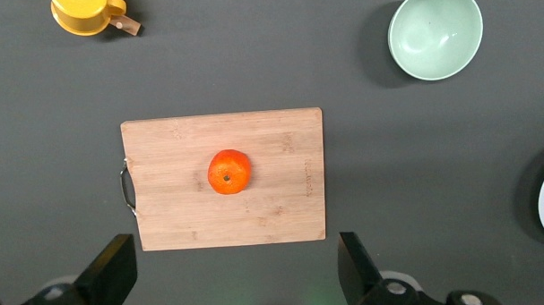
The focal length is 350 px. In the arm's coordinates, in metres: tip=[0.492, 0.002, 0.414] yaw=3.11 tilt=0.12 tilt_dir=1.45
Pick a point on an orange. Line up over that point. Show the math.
Orange: at (230, 165)
Going straight down, the gripper lands at: (256, 110)
Gap right in the image ~ -0.040 m
Gap up in the image ~ -0.074 m
Image right, in the arm's axes = (cos(yaw), sin(yaw)) = (cos(3.11), sin(3.11)) = (-1.000, 0.032)
Image up, in the arm's axes = (-sin(yaw), cos(yaw)) = (-0.032, -1.000)
Move = gap right * image right + gap up * image up = -0.040 * (-1.000, 0.032) + (-0.074) * (-0.032, -1.000) = (0.042, 0.073) m
Goal = tip + move = (0.492, 0.002) + (0.042, 0.073) = (0.534, 0.075) m
Length of the move = sqrt(0.042**2 + 0.073**2) = 0.084 m
Lined up to begin with (within 0.02 m)? 0.084 >= 0.02, so no
